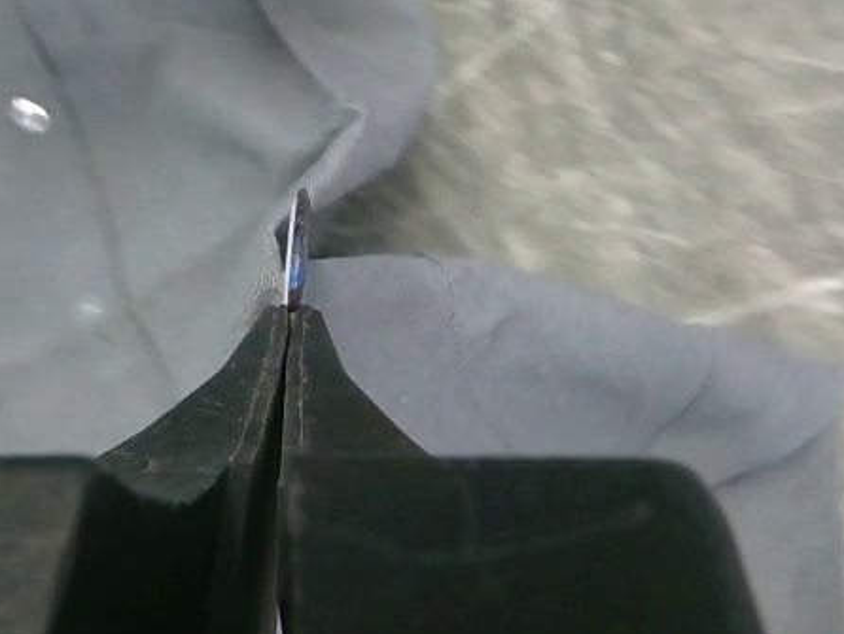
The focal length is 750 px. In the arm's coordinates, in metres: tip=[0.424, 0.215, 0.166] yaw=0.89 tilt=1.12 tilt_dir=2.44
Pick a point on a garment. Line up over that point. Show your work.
Garment: at (35, 65)
Spot straight below the gripper: (288, 371)
Gap right in the picture ≈ -0.107 m
Gap up in the picture ≈ 0.123 m
Picture right, in the arm's axes = (cos(yaw), sin(yaw)) = (cos(0.89), sin(0.89)) = (0.629, 0.777)
Picture up, in the arm's axes = (-sin(yaw), cos(yaw)) = (-0.777, 0.629)
Move = gap right × picture right + gap up × picture up = -0.107 × (0.629, 0.777) + 0.123 × (-0.777, 0.629) = (-0.163, -0.006) m
Goal = tip + move = (0.424, 0.215) + (-0.163, -0.006) = (0.261, 0.209) m
Distance to move = √((-0.163)² + (-0.006)²) = 0.163 m
Already lined up (within 0.02 m)? 0.163 ≥ 0.02, so no
